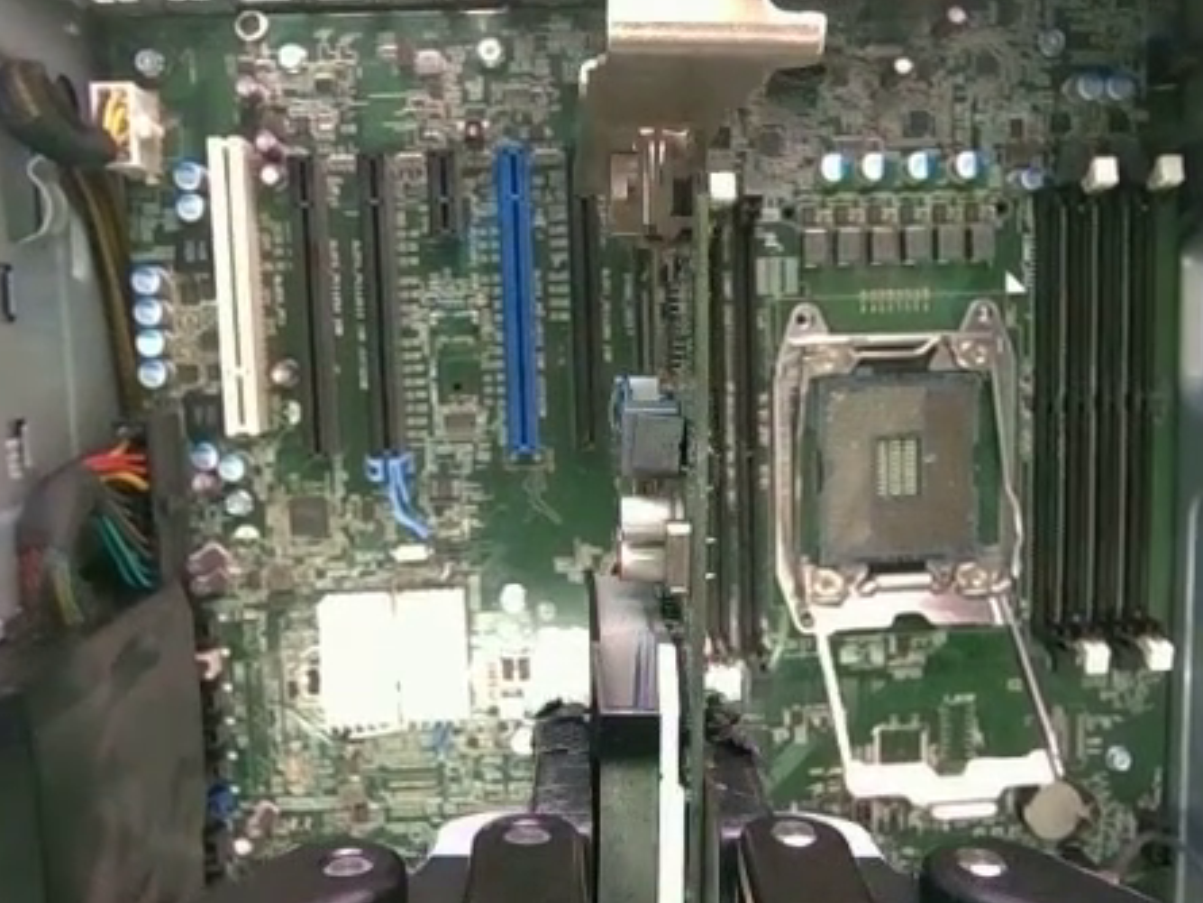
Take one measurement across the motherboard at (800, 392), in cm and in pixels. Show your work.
Real span ≈ 31.4 cm
Edges: (152, 402), (1168, 387)
Span in the image = √((1168 - 152)² + (402 - 387)²) = 1016 px
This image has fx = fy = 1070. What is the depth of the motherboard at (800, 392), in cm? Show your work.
Distance from the camera = focal length × real span / span in the image = 1070 × 31.4 / 1016 = 33.1 cm
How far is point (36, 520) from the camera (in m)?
0.26
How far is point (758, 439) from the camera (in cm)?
32.9
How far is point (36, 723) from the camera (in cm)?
21.6
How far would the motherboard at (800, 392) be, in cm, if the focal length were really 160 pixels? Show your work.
Distance from the camera = focal length × real span / span in the image = 160 × 31.4 / 1016 = 4.9 cm
